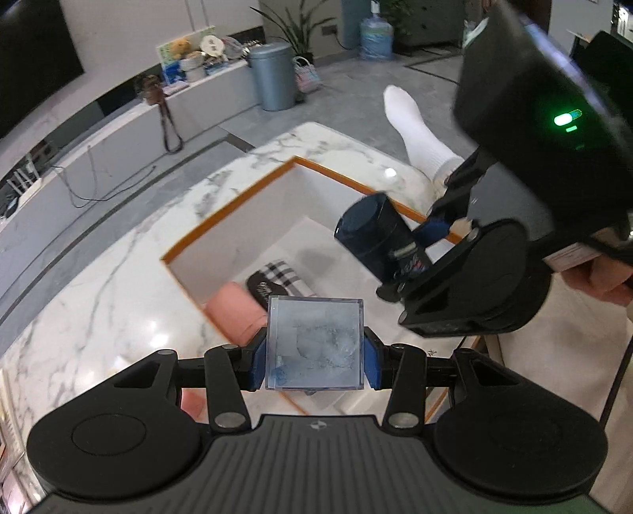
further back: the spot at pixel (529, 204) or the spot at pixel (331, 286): spot at pixel (331, 286)
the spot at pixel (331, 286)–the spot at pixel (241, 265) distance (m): 0.124
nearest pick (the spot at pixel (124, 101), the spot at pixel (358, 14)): spot at pixel (124, 101)
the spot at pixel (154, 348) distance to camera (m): 0.349
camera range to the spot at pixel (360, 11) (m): 1.841
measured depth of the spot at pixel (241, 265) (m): 0.392
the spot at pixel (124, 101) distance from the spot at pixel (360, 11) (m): 2.026
